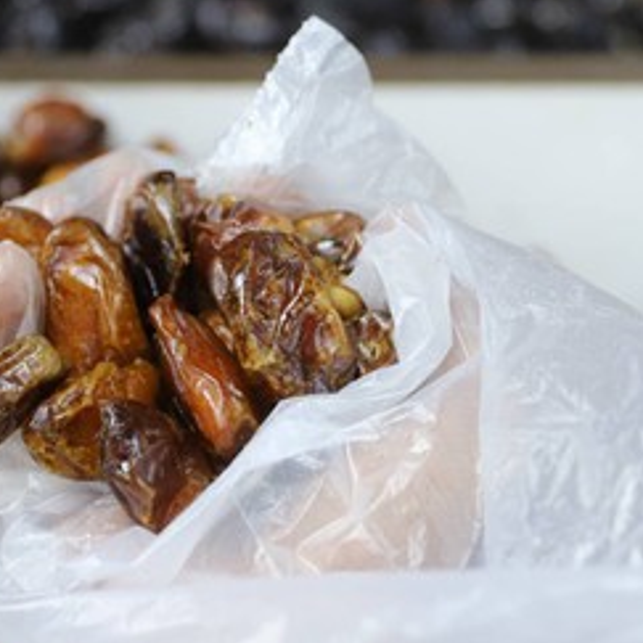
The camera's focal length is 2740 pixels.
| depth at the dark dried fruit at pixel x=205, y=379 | 66.1 centimetres. |
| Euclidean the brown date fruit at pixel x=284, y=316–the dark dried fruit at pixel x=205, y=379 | 2.5 centimetres. |
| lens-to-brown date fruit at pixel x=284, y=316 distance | 66.7 centimetres. |
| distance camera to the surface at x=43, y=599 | 65.3 centimetres. |
